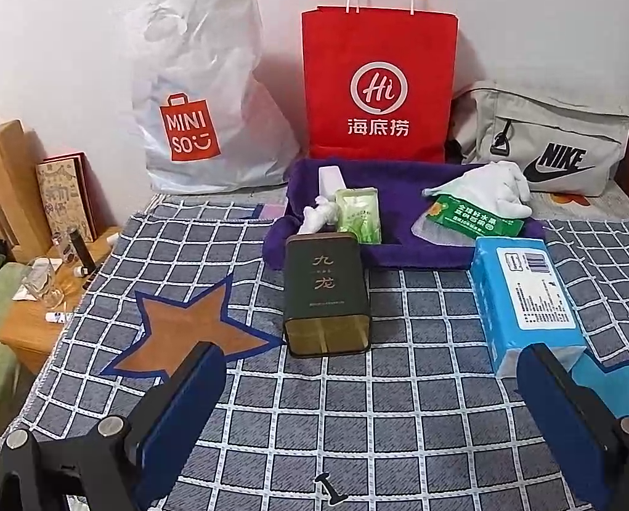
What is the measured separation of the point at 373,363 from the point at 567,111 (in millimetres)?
518

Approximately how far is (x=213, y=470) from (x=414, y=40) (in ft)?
1.866

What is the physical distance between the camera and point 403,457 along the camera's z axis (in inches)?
11.04

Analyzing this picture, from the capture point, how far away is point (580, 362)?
12.55 inches

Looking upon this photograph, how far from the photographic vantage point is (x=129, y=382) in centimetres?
34.4

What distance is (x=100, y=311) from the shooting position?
0.409 meters

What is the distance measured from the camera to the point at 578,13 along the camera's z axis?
0.467m

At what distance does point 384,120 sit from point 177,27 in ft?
1.107

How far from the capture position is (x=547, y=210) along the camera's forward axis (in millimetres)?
532

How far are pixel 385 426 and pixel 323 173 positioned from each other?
34.8cm

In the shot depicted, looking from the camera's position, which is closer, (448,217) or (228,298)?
(228,298)

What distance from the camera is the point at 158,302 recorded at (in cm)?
42.5

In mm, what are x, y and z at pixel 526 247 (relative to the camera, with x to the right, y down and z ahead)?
(237, -7, 379)

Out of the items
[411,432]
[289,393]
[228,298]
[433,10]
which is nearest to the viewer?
[411,432]

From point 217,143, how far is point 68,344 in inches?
13.14

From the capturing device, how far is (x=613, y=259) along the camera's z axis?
432 mm

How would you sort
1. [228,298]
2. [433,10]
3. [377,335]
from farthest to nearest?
[433,10] > [228,298] > [377,335]

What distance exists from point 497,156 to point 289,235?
14.35 inches

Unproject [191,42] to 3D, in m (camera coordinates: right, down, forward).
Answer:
(-0.170, -0.271, 0.418)

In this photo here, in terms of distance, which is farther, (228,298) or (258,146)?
(258,146)

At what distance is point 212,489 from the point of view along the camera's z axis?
0.264 metres

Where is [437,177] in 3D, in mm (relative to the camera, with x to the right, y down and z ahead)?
(196, -126, 577)

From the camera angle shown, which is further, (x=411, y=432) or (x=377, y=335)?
(x=377, y=335)
